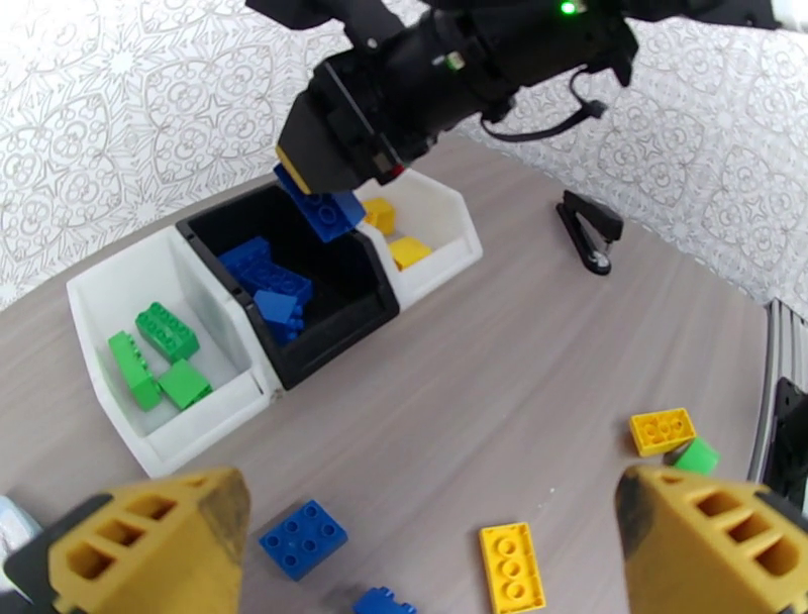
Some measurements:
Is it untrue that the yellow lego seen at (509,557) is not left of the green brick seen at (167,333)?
no
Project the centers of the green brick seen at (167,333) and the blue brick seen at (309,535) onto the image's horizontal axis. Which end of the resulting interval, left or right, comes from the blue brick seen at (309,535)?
right
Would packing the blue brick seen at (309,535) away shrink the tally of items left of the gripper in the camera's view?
yes
